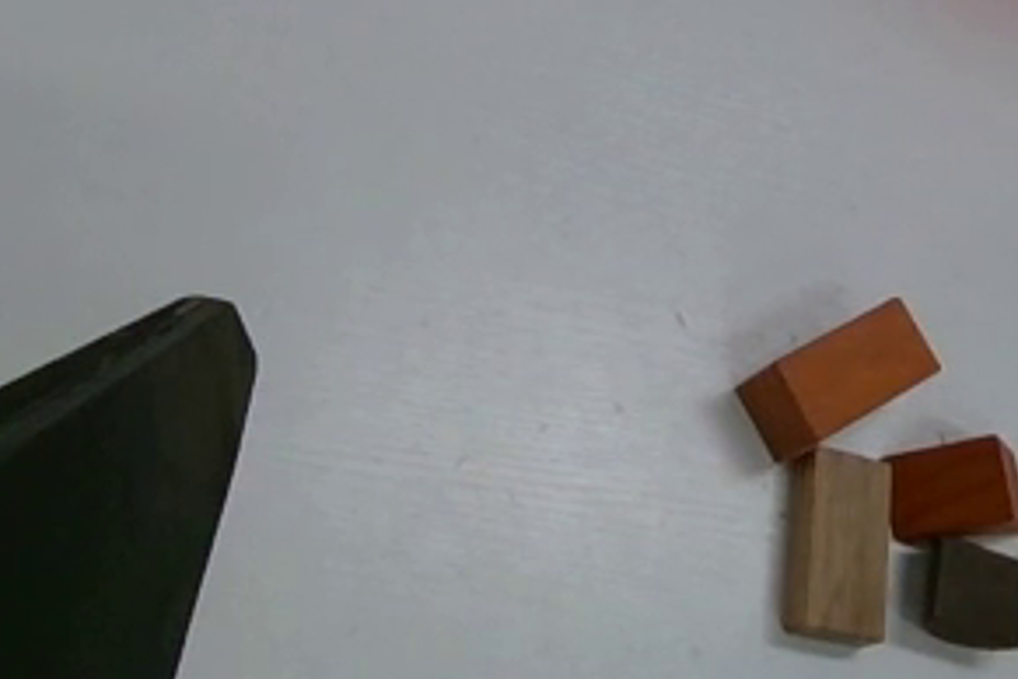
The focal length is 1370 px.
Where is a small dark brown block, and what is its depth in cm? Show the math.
Pixel: (974, 610)
Edge pixels: (972, 645), (978, 547)
Size in pixels = sqrt((978 - 972)^2 + (645 - 547)^2) = 98 px
True size ≈ 3.1 cm
Depth = focal length * true size / size in pixels = 1370 * 3.1 / 98 = 43.3 cm
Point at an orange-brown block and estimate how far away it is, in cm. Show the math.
Pixel: (848, 372)
Edge pixels: (759, 426), (917, 330)
Size in pixels = sqrt((917 - 759)^2 + (426 - 330)^2) = 185 px
True size ≈ 6.4 cm
Depth = focal length * true size / size in pixels = 1370 * 6.4 / 185 = 47.4 cm
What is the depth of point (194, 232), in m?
0.410
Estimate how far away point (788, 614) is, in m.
0.434
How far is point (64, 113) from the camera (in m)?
0.409
